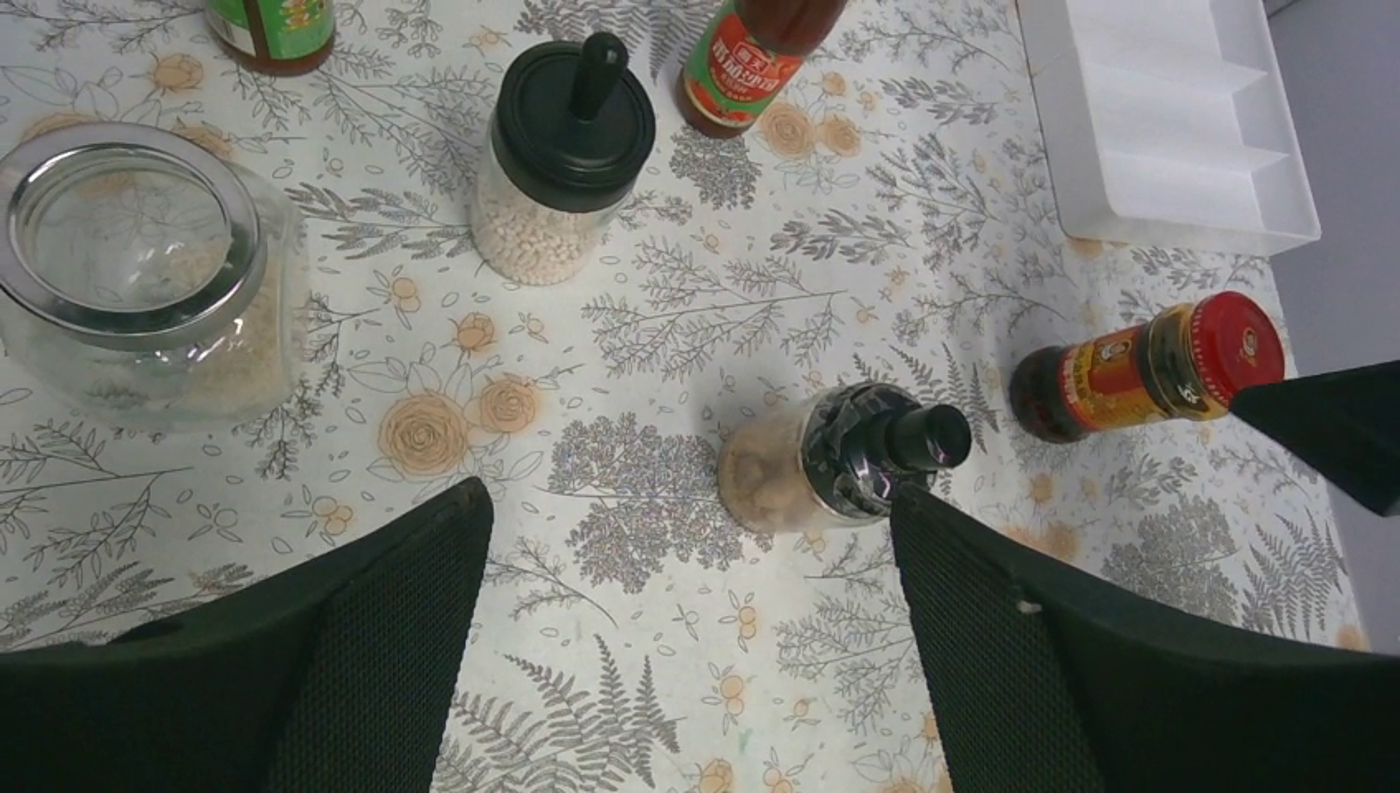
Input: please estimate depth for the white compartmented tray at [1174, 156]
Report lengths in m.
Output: Its depth is about 0.613 m.
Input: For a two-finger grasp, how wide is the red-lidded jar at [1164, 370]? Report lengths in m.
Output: About 0.054 m across.
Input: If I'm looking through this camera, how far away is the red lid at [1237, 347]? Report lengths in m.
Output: Roughly 0.365 m.
